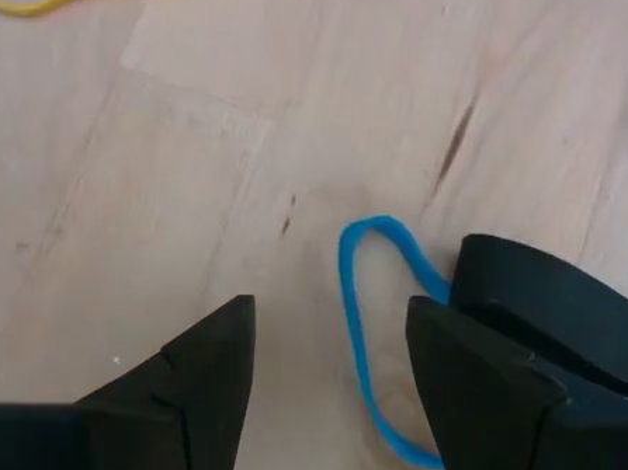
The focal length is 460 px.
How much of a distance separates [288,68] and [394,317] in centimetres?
7.6

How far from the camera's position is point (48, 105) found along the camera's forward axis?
123mm

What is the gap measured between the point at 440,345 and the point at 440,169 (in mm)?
59

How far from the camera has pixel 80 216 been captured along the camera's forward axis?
0.393 ft

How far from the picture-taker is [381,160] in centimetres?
12.9

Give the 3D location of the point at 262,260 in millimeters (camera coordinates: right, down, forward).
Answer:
(-14, 7, 123)

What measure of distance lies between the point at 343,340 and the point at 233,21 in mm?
95

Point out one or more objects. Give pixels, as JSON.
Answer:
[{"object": "blue rubber band", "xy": [365, 330]}]

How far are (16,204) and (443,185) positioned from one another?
11.8cm

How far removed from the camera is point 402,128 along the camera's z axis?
0.428ft

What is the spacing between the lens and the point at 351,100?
13.0cm

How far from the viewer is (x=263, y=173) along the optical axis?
0.126 meters

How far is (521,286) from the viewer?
0.363ft

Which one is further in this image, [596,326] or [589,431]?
[596,326]

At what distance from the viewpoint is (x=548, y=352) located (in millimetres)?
114

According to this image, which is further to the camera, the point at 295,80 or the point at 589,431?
the point at 295,80

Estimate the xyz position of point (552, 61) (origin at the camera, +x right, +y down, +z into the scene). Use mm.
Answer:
(70, -51, 137)
